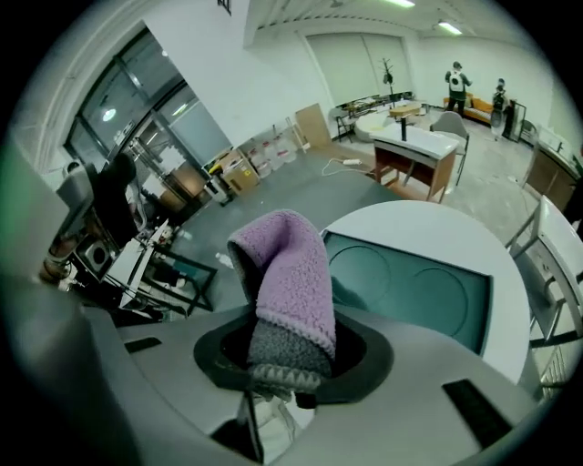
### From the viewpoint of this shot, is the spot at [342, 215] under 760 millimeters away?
no

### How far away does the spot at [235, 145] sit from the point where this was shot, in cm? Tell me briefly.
The z-distance from the camera to the spot at [235, 145] is 246.5 centimeters.

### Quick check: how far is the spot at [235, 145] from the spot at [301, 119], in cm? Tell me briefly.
The distance separating the spot at [235, 145] and the spot at [301, 119] is roughly 149.3 centimeters.

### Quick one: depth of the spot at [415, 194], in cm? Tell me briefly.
Looking through the camera, the spot at [415, 194] is about 113.9 centimeters away.

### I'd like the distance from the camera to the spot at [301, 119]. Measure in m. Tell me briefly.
From the viewpoint of this photo, the spot at [301, 119] is 2.436 meters away.

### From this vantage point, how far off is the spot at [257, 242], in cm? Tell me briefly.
The spot at [257, 242] sits 8.7 centimeters from the camera.

